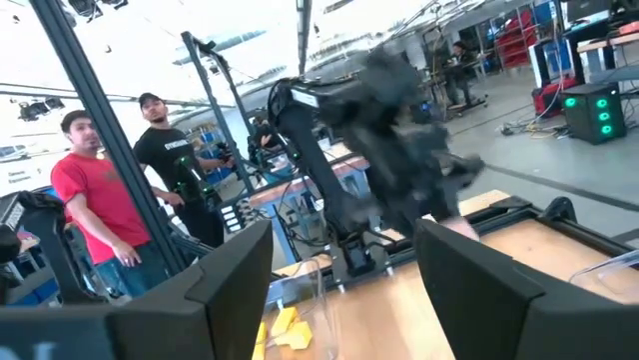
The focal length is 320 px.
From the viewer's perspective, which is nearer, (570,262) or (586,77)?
(570,262)

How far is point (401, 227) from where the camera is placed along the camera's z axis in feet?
1.36

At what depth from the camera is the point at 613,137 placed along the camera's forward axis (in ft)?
9.28

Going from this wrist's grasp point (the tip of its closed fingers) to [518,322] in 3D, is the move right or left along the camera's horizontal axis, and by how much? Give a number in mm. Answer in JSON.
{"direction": "right", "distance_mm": 27}

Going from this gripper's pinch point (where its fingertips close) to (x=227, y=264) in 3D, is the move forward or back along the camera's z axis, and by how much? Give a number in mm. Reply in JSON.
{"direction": "back", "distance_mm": 39}

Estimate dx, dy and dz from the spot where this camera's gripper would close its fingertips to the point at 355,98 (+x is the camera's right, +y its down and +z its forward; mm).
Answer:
(41, -125, 326)

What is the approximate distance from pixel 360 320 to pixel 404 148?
32.5 cm

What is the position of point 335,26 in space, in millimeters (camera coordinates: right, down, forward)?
(273, -2298, 4882)

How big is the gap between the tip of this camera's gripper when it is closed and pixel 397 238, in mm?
692

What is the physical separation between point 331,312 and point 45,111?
17.565 ft

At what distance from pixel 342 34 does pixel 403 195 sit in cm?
504.0

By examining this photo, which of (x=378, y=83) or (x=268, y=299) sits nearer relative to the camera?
(x=378, y=83)

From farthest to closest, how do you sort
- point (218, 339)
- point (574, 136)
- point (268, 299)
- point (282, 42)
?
point (282, 42) → point (574, 136) → point (268, 299) → point (218, 339)

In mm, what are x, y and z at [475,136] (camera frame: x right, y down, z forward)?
(2167, -562, 4394)

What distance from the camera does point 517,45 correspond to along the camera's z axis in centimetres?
518.1

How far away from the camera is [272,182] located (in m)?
2.05

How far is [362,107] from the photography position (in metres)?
0.43

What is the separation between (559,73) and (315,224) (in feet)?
11.55

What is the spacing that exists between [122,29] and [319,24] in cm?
265.4

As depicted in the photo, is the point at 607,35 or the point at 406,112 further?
the point at 607,35

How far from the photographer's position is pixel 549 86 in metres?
3.76

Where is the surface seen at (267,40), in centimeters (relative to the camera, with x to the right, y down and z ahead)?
(-75.6, -202.9, 475.2)

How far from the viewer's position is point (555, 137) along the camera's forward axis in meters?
3.37

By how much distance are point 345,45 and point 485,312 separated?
5317 mm

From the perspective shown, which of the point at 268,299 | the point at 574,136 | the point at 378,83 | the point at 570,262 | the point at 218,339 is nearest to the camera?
the point at 218,339

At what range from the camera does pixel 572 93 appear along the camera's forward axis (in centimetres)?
298.2

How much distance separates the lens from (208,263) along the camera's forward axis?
71 millimetres
